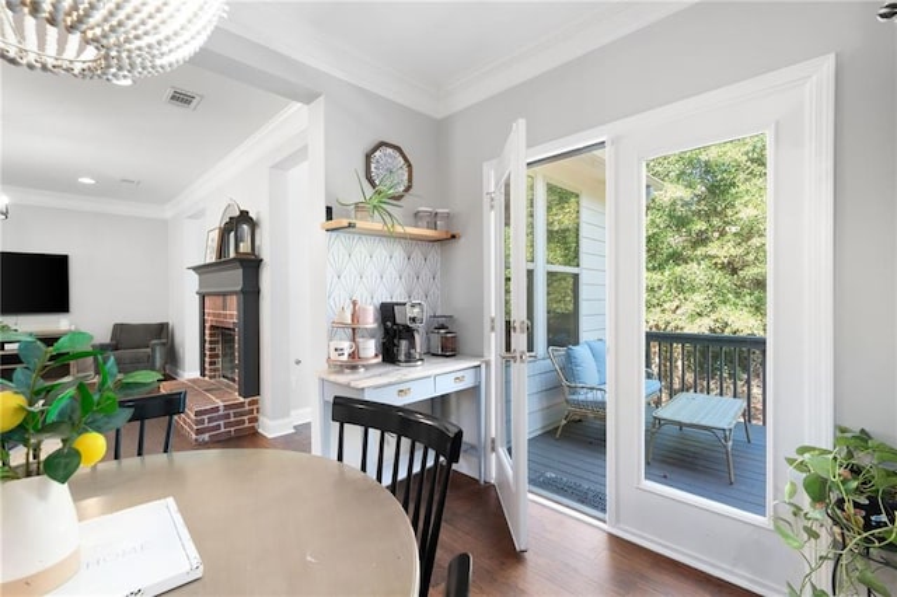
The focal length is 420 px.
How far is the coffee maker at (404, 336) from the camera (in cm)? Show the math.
Edges: (401, 302), (401, 363)
True size ~ 37.2 cm
Size in pixels = 363 - 302 = 61 px
Depth = focal length * true size / size in pixels = 420 * 37.2 / 61 = 256.1 cm
